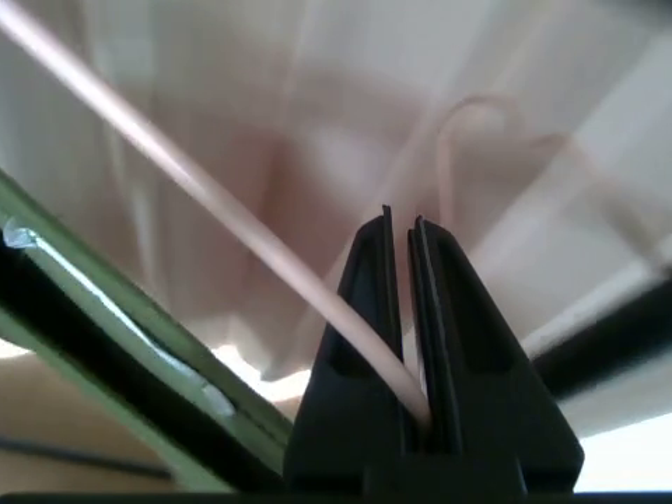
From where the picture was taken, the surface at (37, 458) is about 864 mm away.
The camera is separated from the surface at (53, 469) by 863 mm.
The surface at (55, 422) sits 908 mm from the camera.
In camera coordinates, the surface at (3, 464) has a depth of 847 mm.
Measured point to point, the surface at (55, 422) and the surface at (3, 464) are 96 mm apart.
